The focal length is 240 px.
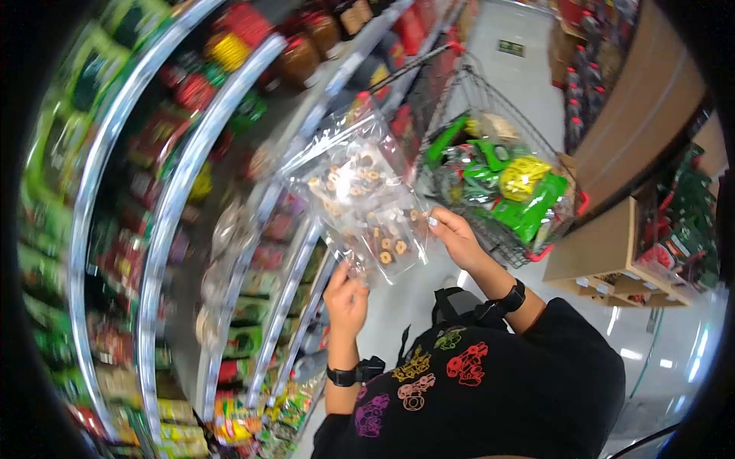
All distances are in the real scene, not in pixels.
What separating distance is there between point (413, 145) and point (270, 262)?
3.204 ft

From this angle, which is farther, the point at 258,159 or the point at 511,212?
the point at 511,212

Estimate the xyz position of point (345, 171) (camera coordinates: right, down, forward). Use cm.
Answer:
(-4.0, -7.4, 29.8)

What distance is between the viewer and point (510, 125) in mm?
722

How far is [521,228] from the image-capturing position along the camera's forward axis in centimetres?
57.2

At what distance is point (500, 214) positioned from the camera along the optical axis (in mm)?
616

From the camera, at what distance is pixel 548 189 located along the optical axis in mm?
555

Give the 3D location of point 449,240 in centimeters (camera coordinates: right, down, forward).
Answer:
(10.1, 1.6, 31.4)

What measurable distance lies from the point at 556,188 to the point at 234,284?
3.177ft

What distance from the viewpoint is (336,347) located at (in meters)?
0.338

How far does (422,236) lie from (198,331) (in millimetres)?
623

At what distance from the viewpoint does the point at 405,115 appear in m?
1.095

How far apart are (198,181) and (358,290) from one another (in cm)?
69.0

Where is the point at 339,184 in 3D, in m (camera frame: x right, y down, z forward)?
(-0.047, -0.057, 0.297)

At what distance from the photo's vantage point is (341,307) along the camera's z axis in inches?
12.69

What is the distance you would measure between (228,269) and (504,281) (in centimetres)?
60.4

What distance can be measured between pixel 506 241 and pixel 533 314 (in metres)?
0.468

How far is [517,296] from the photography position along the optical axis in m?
0.320

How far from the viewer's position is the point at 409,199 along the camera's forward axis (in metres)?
0.320
